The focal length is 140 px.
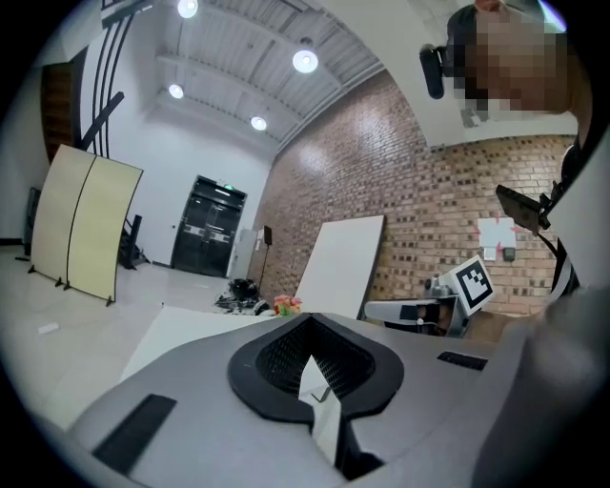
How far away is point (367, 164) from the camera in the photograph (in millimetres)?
1721

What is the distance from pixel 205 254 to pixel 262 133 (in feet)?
17.899

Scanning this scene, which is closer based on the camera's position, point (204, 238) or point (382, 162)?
point (382, 162)

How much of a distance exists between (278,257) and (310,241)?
3.290 ft

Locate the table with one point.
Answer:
(181, 328)

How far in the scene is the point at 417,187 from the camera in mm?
1148

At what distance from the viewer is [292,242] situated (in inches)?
106.42

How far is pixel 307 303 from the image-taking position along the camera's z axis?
1.547m

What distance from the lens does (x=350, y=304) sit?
116.8 cm

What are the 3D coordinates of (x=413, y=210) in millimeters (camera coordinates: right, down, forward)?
(979, -309, 1154)

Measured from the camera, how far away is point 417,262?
103.3 centimetres

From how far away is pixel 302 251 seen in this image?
7.737 ft

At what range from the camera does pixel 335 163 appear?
7.422 feet

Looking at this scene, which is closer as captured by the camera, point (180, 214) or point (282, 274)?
point (282, 274)

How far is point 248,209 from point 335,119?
4.214 m

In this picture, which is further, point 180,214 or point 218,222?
point 218,222

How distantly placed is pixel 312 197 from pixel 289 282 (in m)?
1.572

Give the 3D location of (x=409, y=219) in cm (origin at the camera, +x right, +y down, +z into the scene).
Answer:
(93.9, -21.9, 117.0)
